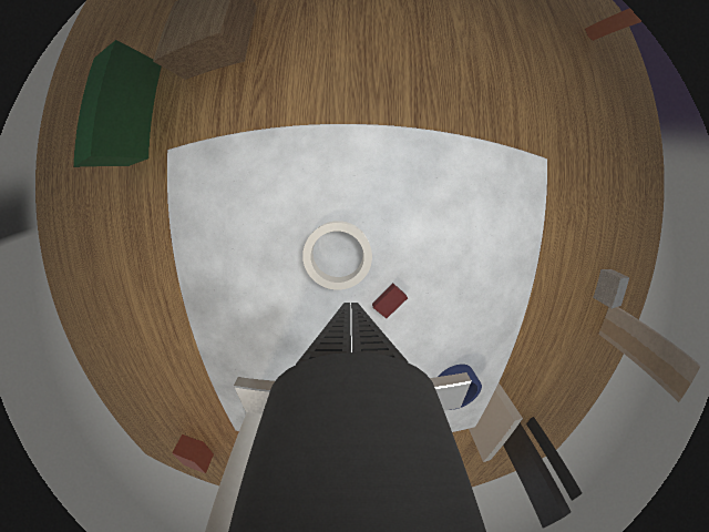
lateral delta fingertips to the block
Answer:
right 0.061 metres
How far apart are the fingertips and the roll of tape near column 331, row 279?
Answer:
0.207 metres
To point directly at pixel column 531, row 176, which way does the arm need to shift in the wrist camera view, upward or downward?
Answer:
up
What translation, sideways and vertical only, points the jaws at pixel column 461, row 172?
Answer:
right 0.174 metres, up 0.111 metres
Right or left: which way to slide the gripper toward pixel column 291, row 248?
Answer:
left
Compute the distance along the gripper's forward axis from the finger tips to the block.
Answer:
0.196 metres
